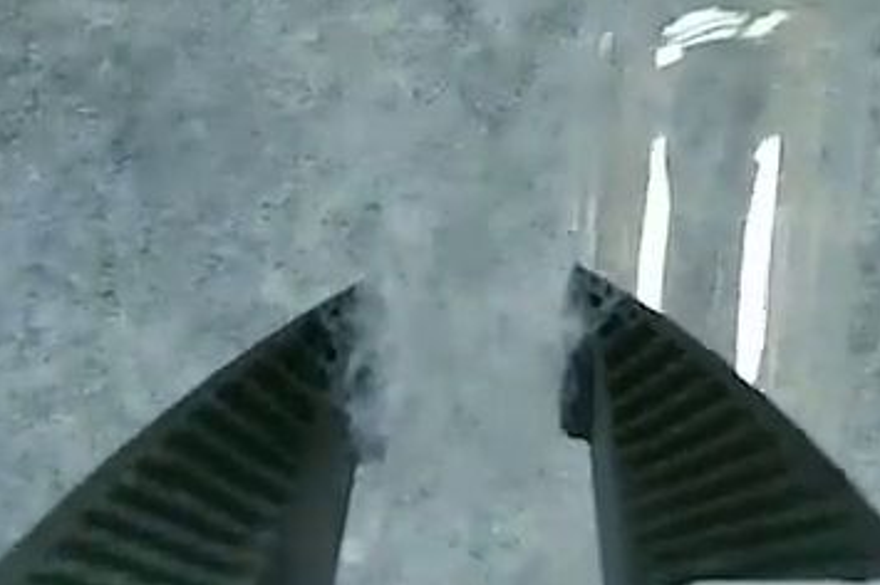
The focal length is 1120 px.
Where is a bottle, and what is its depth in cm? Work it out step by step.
Location: (722, 140)
Opposite edges: (575, 138), (864, 155)
Size in pixels = √((864 - 575)² + (155 - 138)²) = 289 px
True size ≈ 4.5 cm
Distance = focal length · true size / size in pixels = 1120 · 4.5 / 289 = 17.4 cm
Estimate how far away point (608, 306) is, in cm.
12.8
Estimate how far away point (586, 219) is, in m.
0.184
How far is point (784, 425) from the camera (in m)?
0.104
